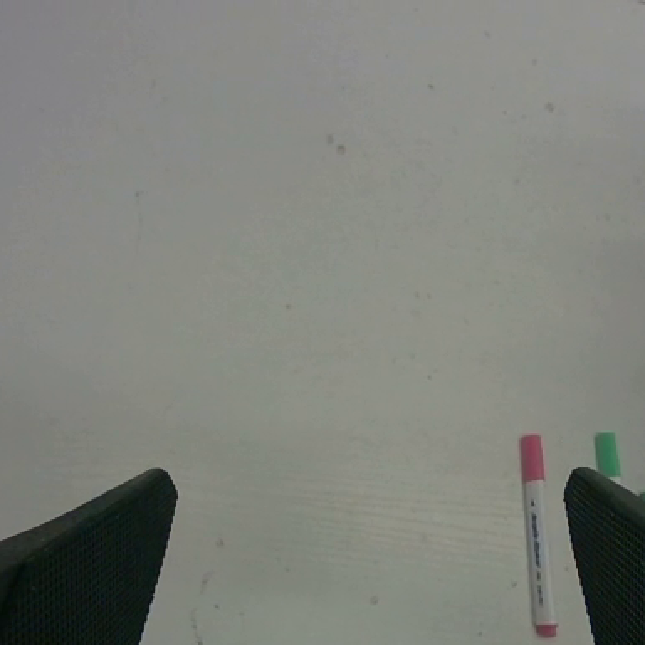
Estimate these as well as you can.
Input: I need the approach-axis distance from the fingertips to the pen at (x=543, y=608). Tell me briefly.
Output: 89mm.
Input: Relative to where the hand is now, is the pen at (x=543, y=608) left or right? Tell me briefly.
Output: Right, judging by the image.
